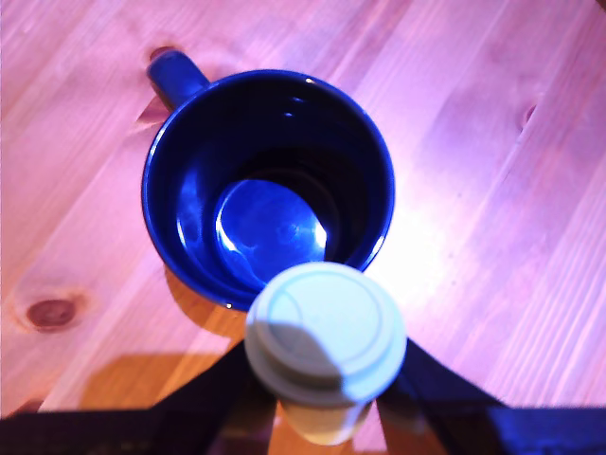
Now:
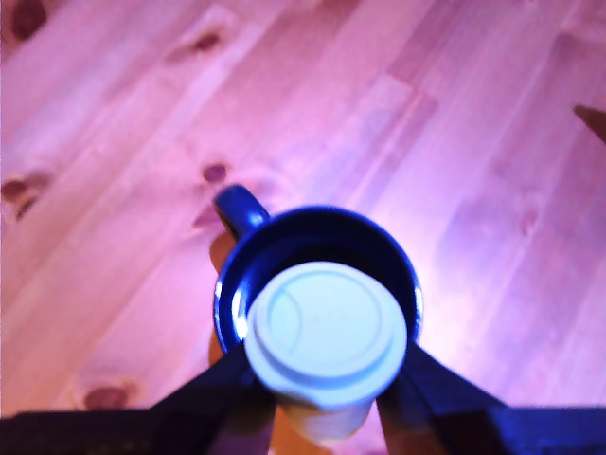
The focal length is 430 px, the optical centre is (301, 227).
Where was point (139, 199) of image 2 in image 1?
[76, 89]
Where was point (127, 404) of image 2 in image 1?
[75, 317]
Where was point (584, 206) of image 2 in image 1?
[588, 97]
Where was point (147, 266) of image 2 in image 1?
[89, 167]
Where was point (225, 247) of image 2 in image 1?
hidden
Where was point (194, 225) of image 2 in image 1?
[142, 118]
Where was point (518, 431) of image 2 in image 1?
on the gripper
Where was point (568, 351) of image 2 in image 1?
[557, 255]
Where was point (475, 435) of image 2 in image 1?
on the gripper
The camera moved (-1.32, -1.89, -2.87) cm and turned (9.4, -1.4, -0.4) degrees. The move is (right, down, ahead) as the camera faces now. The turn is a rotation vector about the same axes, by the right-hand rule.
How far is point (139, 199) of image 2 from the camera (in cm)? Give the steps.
Match in image 1: (76, 89)
Lens distortion: small
Without the rotation = (76, 89) rotated by (-9.4, 1.4, 0.4) degrees = (98, 163)
Shift in x = 98 - 139 = -41 px
Pixels from centre = 98 - 301 = -203 px
Depth = (focal length · move right - pixels from centre · move ahead) / shift = (430 · (-1.32) - (-203) · (-2.87)) / (-41) = (-567.6 - 582.61) / (-41) = -1150.21 / (-41) = 28.1 cm
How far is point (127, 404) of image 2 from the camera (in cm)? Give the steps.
Match in image 1: (75, 317)
Lens distortion: small
Without the rotation = (75, 317) rotated by (-9.4, 1.4, 0.4) degrees = (77, 391)
Shift in x = 77 - 127 = -50 px
Pixels from centre = 77 - 301 = -224 px
Depth = (focal length · move right - pixels from centre · move ahead) / shift = (430 · (-1.32) - (-224) · (-2.87)) / (-50) = (-567.6 - 642.88) / (-50) = -1210.48 / (-50) = 24.2 cm
